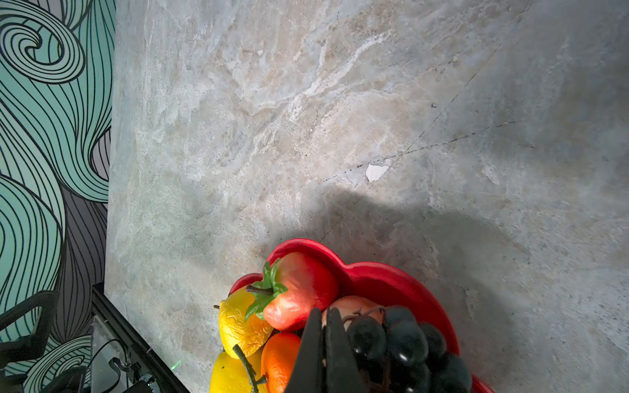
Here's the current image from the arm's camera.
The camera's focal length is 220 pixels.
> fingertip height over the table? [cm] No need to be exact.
12 cm.
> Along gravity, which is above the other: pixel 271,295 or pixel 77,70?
Pixel 271,295.
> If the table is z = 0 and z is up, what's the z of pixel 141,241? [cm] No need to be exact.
0 cm.
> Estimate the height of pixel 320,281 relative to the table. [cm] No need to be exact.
5 cm.
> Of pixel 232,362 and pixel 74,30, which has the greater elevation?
Pixel 232,362.
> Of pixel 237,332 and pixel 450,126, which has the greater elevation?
Pixel 237,332.
